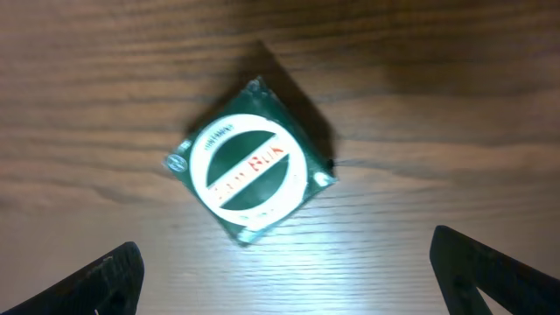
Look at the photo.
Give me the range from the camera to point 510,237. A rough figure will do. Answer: 16 cm
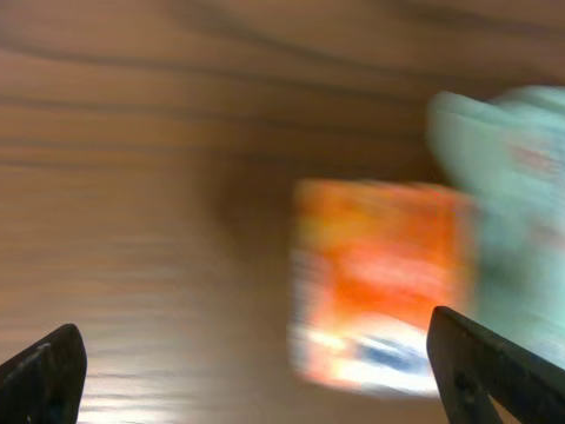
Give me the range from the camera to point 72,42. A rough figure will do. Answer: 17 cm
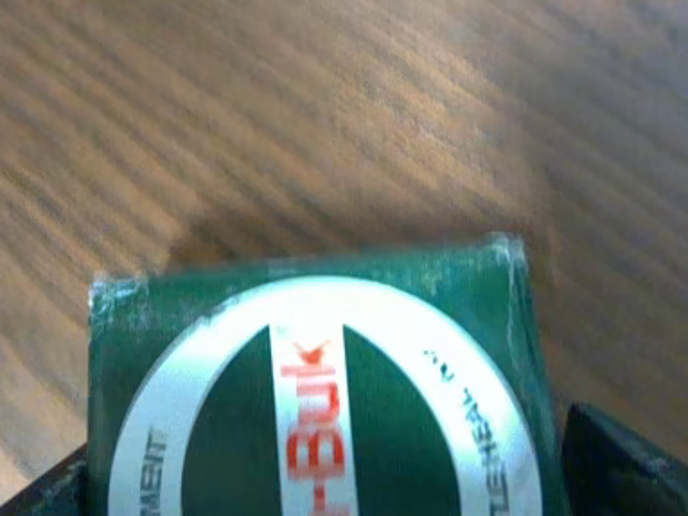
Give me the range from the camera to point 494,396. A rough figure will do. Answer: 8 cm
